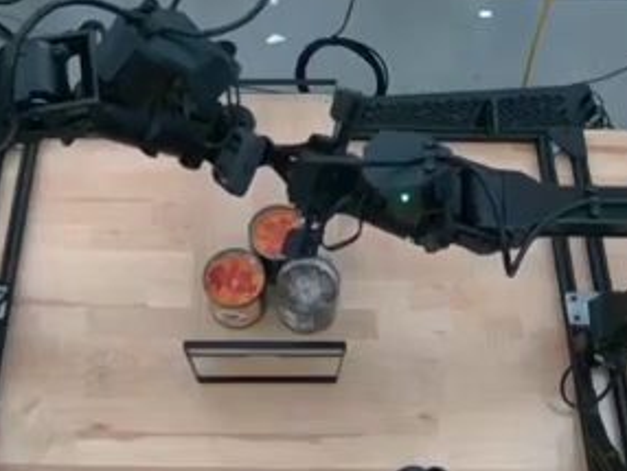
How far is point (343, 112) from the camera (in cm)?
67.4
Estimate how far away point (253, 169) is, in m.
0.609
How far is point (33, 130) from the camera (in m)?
0.558
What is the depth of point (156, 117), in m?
0.611
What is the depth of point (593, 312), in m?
0.931
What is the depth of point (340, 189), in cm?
65.5
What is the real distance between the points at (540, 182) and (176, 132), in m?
0.340
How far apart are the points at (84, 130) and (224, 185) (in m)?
0.128
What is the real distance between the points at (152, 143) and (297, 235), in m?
0.172
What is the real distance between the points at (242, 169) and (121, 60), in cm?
13.4
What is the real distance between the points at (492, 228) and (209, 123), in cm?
27.7
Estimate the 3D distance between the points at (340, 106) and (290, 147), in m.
0.072
